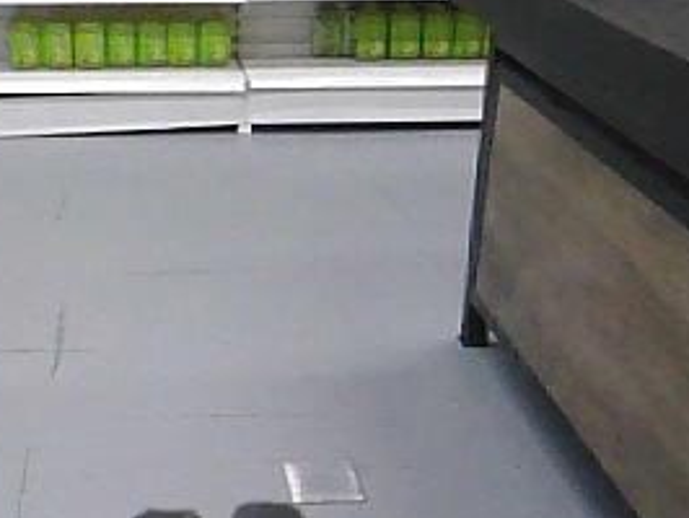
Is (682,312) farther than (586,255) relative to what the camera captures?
No

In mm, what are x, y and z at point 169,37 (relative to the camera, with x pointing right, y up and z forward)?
(-560, 710, 4082)

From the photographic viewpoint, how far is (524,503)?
2017mm

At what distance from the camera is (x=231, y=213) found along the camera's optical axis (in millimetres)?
3308

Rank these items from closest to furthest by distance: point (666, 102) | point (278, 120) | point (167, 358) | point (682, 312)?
1. point (666, 102)
2. point (682, 312)
3. point (167, 358)
4. point (278, 120)

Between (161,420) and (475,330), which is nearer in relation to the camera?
(161,420)

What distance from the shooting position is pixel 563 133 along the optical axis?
6.598 ft

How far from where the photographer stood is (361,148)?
391.5cm

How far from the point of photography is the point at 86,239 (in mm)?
3083

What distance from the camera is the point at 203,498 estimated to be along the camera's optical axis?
6.531 ft

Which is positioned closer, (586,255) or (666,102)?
(666,102)

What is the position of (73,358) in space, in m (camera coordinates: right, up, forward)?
(-0.524, -0.194, 2.442)

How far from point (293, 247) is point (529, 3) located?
1.27 m

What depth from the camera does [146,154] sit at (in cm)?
378.9

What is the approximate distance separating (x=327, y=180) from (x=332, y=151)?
297 millimetres

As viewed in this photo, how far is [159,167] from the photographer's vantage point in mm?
3681

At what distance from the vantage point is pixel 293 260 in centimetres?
300.2

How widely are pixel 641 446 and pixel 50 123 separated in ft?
8.62

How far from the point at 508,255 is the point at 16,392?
0.92 meters

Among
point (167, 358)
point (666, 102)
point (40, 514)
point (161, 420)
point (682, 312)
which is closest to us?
point (666, 102)

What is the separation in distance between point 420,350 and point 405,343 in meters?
0.05

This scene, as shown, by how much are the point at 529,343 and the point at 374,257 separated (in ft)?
2.94

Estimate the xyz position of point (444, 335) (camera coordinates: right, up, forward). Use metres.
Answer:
(0.198, -0.155, 2.617)
